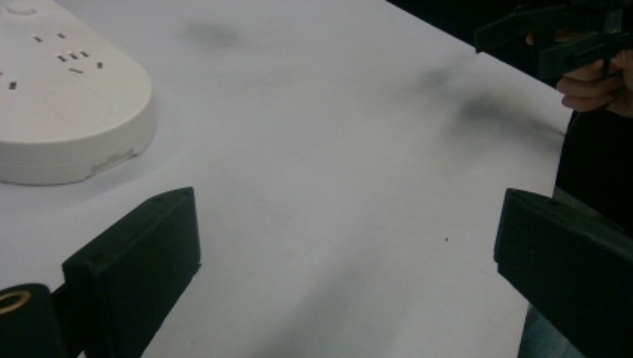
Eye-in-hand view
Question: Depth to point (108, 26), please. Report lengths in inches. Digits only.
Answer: 11.1

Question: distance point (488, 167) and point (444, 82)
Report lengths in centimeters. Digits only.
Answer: 14.7

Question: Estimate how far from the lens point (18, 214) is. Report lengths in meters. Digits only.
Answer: 0.156

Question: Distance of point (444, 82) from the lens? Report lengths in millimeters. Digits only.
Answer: 400

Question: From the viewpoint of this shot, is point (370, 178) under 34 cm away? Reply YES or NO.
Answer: YES

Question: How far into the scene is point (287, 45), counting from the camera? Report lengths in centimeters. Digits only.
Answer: 35.2

